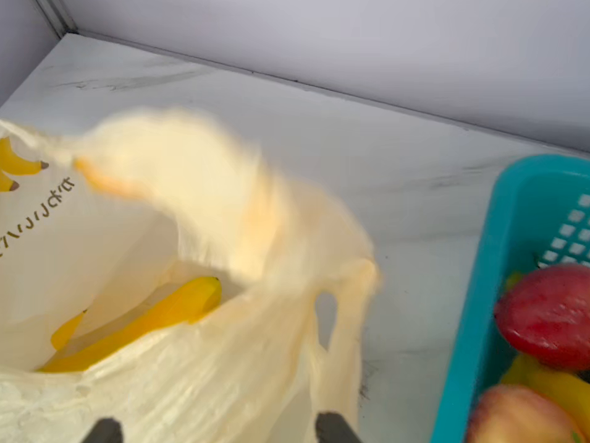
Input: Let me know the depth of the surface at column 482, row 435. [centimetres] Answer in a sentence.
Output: The depth of the surface at column 482, row 435 is 24.3 cm.
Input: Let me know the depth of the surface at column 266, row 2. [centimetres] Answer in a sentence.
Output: The depth of the surface at column 266, row 2 is 44.9 cm.
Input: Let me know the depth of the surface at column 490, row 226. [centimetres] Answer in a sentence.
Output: The depth of the surface at column 490, row 226 is 28.5 cm.
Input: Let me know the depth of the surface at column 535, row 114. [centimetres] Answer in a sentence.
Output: The depth of the surface at column 535, row 114 is 43.4 cm.
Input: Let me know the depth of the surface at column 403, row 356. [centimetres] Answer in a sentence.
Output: The depth of the surface at column 403, row 356 is 35.6 cm.
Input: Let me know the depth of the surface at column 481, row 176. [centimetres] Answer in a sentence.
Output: The depth of the surface at column 481, row 176 is 42.5 cm.
